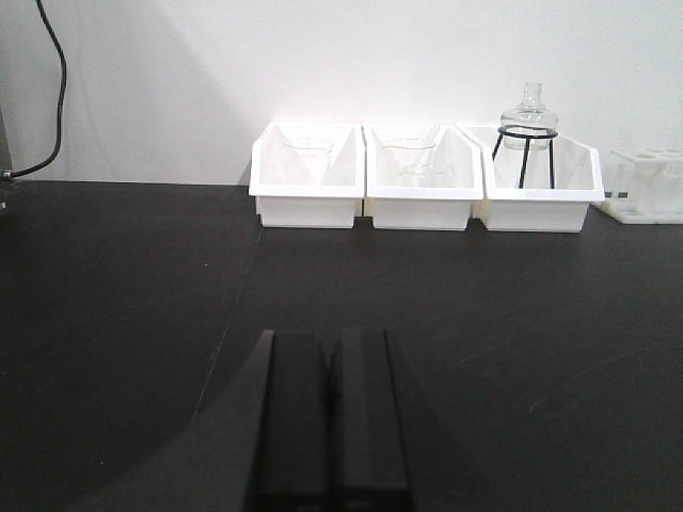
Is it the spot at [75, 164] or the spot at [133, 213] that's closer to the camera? The spot at [133, 213]
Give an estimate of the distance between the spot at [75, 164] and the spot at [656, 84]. 0.943 m
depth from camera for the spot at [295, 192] 0.676 m
